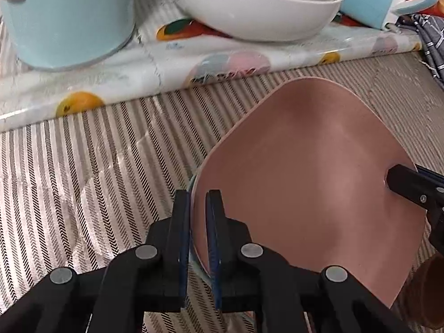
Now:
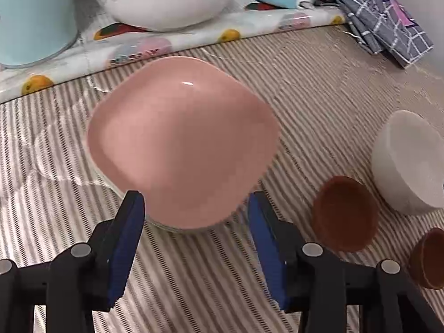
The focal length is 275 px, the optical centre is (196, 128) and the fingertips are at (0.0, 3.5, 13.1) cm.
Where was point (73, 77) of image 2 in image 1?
[134, 97]
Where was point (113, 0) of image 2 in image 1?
out of view
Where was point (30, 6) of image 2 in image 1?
out of view
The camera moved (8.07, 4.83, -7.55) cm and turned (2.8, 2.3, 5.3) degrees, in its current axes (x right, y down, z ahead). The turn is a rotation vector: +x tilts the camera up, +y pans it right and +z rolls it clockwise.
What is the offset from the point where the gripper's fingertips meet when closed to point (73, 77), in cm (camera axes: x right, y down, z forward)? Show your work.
In image 1: (134, 97)
Lens distortion: too large to triangulate
Depth by eye ~ 28.4 cm
Right of the camera ~ -13.9 cm
Down from the camera ~ -5.8 cm
Offset = (right, down, depth) - fingertips = (-13.9, -5.8, 28.4) - (0.0, 3.5, 13.1) = (-13.9, -9.3, 15.3) cm
Between the fingers? no
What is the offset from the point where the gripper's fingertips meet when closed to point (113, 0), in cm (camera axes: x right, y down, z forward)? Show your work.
In image 1: out of view, so can't triangulate
Depth by eye ~ 27.6 cm
Right of the camera ~ -9.4 cm
Down from the camera ~ -14.6 cm
Offset = (right, down, depth) - fingertips = (-9.4, -14.6, 27.6) - (0.0, 3.5, 13.1) = (-9.4, -18.1, 14.5) cm
Between the fingers? no
